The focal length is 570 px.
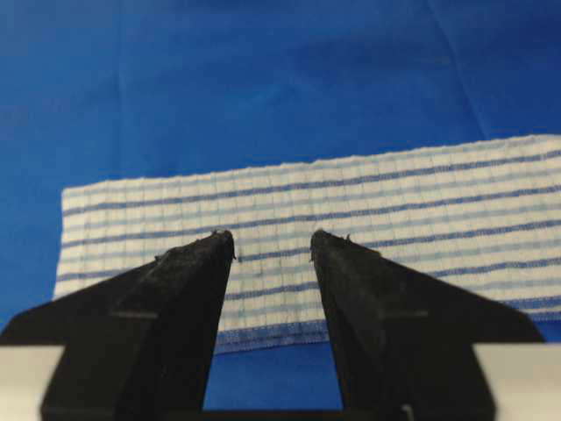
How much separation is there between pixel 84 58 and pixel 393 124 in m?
0.277

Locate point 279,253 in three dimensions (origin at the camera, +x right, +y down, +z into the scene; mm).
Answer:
(1, 24, 379)

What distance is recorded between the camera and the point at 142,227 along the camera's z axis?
39.5 centimetres

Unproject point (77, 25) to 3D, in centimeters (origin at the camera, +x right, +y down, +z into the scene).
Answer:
(-18.6, -18.0, 53.1)

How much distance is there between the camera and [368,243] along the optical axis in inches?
14.93

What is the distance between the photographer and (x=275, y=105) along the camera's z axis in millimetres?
458

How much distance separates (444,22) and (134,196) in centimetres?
30.9

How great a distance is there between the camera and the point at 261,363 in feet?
1.113

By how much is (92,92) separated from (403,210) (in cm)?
27.7

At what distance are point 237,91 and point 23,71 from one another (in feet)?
0.636

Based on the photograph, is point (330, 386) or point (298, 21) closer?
point (330, 386)

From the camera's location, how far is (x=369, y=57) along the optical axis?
482 mm

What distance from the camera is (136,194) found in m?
0.412

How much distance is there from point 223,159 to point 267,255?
0.092 m

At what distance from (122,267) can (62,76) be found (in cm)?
20.9

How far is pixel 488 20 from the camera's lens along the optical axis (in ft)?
1.638

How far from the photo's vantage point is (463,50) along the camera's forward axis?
18.90 inches

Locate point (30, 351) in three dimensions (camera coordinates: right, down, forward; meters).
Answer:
(-0.034, 0.018, 0.078)

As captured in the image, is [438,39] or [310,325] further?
[438,39]

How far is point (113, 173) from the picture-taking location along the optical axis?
427mm

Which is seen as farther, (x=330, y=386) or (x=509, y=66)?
(x=509, y=66)
